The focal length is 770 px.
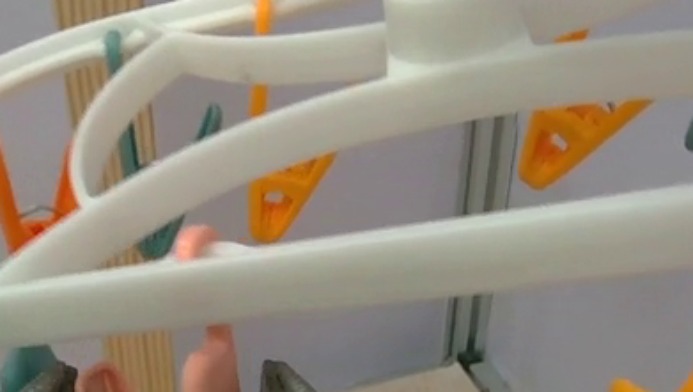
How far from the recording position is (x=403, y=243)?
0.351 ft

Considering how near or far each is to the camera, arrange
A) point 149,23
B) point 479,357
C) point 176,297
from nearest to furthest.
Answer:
point 176,297
point 149,23
point 479,357

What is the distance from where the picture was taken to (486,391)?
0.735 meters

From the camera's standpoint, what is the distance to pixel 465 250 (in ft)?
0.348

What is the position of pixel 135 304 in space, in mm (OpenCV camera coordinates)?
(-32, 16, 112)

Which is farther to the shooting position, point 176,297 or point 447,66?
point 447,66

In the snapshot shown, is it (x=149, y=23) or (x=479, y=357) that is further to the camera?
(x=479, y=357)

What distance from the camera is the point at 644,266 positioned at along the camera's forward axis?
104 mm

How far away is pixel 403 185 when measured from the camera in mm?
705

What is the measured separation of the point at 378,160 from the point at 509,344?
0.218 meters

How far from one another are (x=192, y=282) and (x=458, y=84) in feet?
0.198

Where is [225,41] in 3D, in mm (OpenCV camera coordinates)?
(-30, -38, 190)

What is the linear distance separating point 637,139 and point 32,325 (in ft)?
1.635

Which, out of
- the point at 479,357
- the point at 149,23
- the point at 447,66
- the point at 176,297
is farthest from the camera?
the point at 479,357

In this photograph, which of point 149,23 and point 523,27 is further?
point 149,23

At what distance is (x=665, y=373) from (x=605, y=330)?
6.1cm

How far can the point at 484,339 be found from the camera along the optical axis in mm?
787

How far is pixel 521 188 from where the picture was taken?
27.18 inches

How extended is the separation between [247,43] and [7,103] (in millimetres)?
415

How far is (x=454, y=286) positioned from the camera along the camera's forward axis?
0.352 feet

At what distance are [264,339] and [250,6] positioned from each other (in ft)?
1.831

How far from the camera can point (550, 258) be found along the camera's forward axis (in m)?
0.105

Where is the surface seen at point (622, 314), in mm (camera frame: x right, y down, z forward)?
(193, 87, 591)
